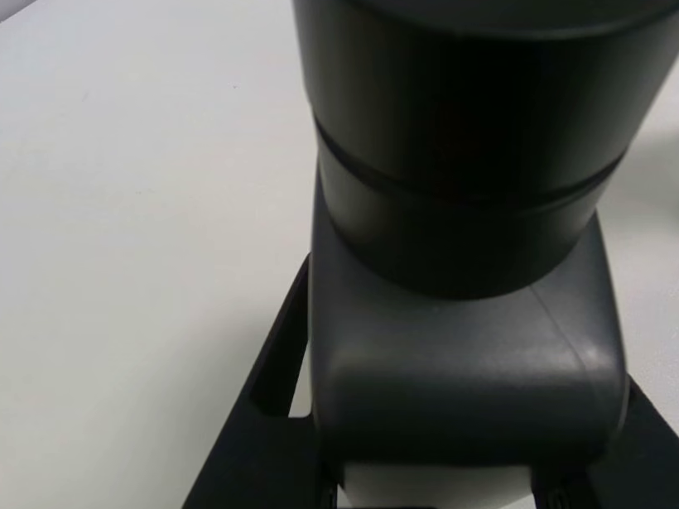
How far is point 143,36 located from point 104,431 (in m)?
0.201

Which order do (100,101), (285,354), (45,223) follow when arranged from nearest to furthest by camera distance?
(285,354) → (45,223) → (100,101)

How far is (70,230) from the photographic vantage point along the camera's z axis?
0.711 feet

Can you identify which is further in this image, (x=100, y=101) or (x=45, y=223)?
(x=100, y=101)

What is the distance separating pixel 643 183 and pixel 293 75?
0.504ft

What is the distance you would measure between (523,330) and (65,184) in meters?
0.213

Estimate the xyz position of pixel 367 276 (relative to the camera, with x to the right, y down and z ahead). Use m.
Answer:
(0.004, 0.003, 0.080)

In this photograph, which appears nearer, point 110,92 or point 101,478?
point 101,478

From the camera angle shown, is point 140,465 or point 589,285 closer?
point 589,285

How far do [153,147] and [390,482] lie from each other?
0.624 feet

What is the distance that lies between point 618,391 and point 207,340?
0.137m

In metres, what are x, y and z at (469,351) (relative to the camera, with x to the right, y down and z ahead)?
(0.019, 0.014, 0.074)

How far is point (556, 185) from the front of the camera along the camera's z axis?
2.30 inches

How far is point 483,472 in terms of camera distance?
0.080 meters

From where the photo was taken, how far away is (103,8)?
0.300 m

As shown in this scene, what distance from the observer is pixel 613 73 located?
1.84 inches

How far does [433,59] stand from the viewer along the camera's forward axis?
47 millimetres

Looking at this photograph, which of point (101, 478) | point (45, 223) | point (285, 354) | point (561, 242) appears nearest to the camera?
point (561, 242)

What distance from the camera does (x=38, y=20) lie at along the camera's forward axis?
299 mm

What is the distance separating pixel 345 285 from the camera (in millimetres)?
80

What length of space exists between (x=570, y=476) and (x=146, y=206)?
184 millimetres

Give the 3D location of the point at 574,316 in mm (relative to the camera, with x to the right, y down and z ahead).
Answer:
(34, 9, 76)

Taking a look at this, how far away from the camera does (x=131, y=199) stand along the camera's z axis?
22.0 cm
